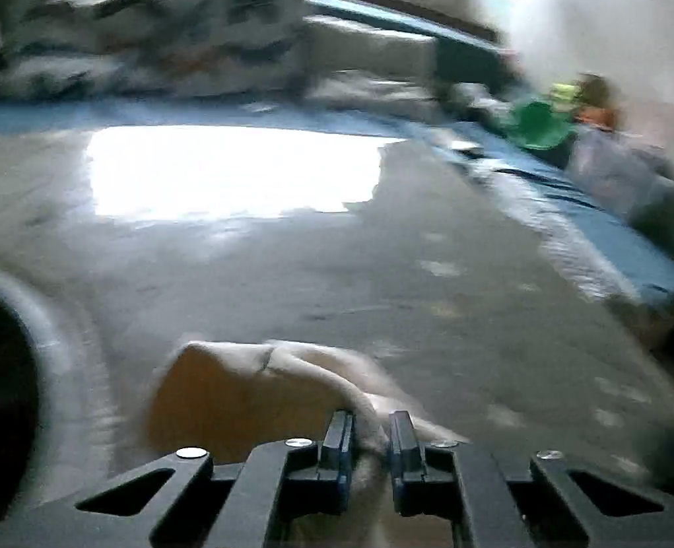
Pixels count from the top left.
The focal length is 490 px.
Prompt: If I'm looking through this camera, how far away is pixel <197, 103>? Roughly is fine. Answer in a sentence.
Response: The distance between the lens and pixel <197, 103> is 1.5 m.

Prompt: What's the range from the camera to pixel <67, 447>? Roughly is fine. Answer in a sentence.
Response: Pixel <67, 447> has a depth from the camera of 0.2 m.

Prompt: Does pixel <321, 288> lie beyond 0.48 m of the camera?
Response: No

Prompt: Distance of pixel <484, 294> from the lens? Roughly is fine. Answer in a sentence.
Response: Pixel <484, 294> is at a depth of 0.4 m.

Prompt: Pixel <467, 42> or pixel <143, 38>: which one is nearer the camera? Answer in a sentence.
Response: Comparing how far pixel <467, 42> and pixel <143, 38> are from the camera, the nearer is pixel <143, 38>.

